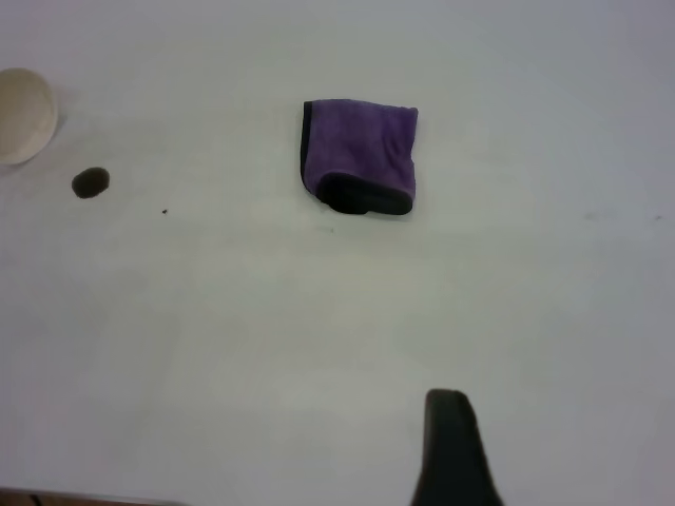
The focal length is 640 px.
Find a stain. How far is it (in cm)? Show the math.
Location: (92, 181)
Edge pixels: (73, 191), (109, 173)
Apparent span = √((109 − 73)² + (191 − 173)²) = 40 px
Actual span ≈ 3.6 cm
Depth = focal length × actual span ÷ apparent span = 640 × 3.6 ÷ 40 = 57.6 cm
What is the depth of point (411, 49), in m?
0.676
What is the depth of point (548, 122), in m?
0.616
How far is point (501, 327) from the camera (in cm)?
50.8
